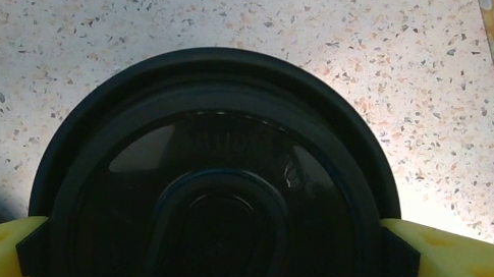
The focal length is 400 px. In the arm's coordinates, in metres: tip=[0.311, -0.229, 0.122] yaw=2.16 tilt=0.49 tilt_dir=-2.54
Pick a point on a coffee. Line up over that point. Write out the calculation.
Coffee: pixel (214, 195)
Going straight down, the gripper lands at: (213, 238)
Offset right in the image ≈ 0.000 m
Offset up in the image ≈ 0.012 m
Image right, in the arm's axes = (cos(yaw), sin(yaw)) = (cos(2.16), sin(2.16)) = (-0.556, 0.831)
Image up, in the arm's axes = (-sin(yaw), cos(yaw)) = (-0.831, -0.556)
Move = offset right · image right + offset up · image up = 0.000 · (-0.556, 0.831) + 0.012 · (-0.831, -0.556) = (-0.010, -0.007) m
Target = tip + move = (0.311, -0.229) + (-0.010, -0.007) = (0.301, -0.236) m
Distance to move = √((-0.010)² + (-0.007)²) = 0.012 m
Lined up before moving (within 0.02 m)? 0.012 < 0.02, so yes
